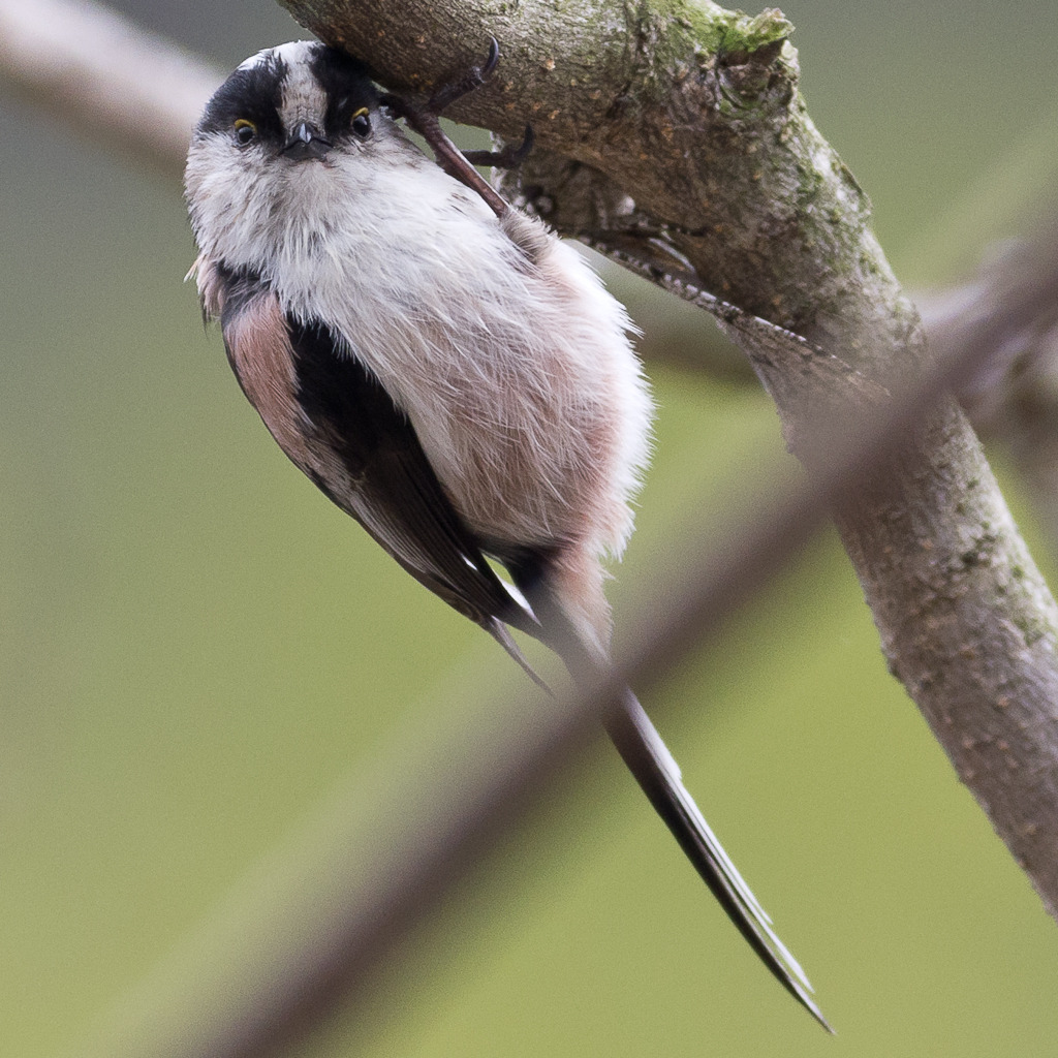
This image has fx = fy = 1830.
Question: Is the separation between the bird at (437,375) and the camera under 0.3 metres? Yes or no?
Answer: Yes

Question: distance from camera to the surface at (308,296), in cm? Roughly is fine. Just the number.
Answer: 22

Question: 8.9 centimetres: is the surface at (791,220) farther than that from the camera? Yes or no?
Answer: Yes

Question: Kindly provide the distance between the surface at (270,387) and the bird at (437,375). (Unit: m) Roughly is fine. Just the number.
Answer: 0.02

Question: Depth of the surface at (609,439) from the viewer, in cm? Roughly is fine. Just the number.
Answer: 23

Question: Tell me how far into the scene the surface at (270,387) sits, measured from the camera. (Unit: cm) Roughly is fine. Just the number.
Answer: 22

